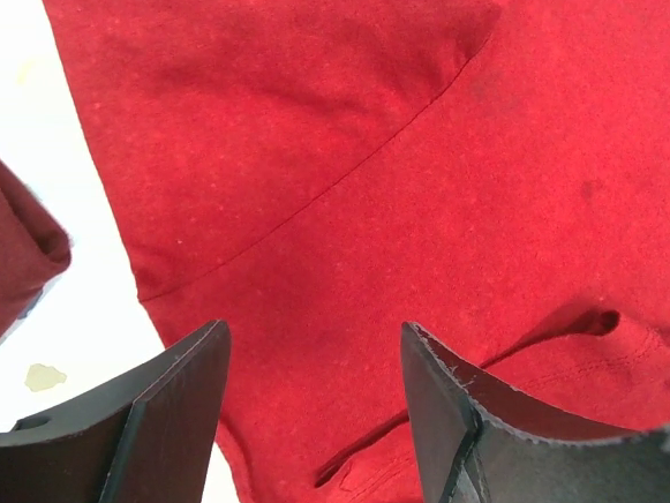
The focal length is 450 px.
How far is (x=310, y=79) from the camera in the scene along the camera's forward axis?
0.189 meters

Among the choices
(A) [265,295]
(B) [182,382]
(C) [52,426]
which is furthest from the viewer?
(A) [265,295]

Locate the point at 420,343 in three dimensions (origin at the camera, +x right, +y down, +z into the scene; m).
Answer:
(0.023, 0.024, 0.119)

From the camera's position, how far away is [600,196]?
209mm

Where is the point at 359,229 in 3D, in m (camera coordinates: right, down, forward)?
(0.011, -0.010, 0.204)

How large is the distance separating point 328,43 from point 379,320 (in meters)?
0.124

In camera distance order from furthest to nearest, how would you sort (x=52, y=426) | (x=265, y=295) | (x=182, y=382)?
(x=265, y=295) → (x=182, y=382) → (x=52, y=426)

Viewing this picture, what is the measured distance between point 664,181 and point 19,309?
29.5 centimetres

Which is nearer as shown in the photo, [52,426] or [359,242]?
[52,426]

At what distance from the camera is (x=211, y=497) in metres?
0.225

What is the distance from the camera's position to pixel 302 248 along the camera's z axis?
20.4 cm

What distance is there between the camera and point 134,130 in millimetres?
190

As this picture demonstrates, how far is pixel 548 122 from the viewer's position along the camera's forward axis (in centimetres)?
20.1

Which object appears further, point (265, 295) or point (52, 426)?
point (265, 295)

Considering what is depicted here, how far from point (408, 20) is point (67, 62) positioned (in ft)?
0.460

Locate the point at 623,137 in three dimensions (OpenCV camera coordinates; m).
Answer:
(0.133, -0.052, 0.204)

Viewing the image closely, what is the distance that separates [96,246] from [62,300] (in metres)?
0.030

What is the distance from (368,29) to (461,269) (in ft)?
0.370

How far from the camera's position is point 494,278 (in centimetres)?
21.3

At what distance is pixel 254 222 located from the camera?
7.91 inches

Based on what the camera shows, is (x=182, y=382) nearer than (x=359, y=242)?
Yes

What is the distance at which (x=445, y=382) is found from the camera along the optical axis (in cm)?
9.3

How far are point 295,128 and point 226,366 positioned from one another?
10.4 cm
